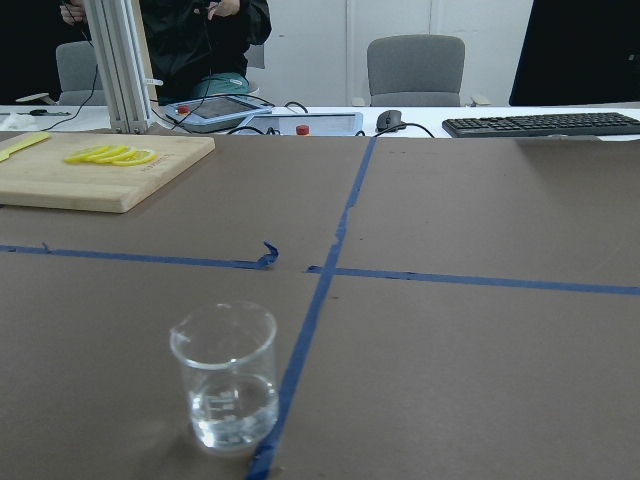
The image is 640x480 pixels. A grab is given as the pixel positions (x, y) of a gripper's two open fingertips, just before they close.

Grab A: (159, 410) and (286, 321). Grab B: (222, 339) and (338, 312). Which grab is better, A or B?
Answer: A

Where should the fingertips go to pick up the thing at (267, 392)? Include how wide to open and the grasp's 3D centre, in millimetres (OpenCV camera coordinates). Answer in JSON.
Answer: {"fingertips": [[159, 377], [297, 347]], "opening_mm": 75, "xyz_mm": [-49, 67, 252]}

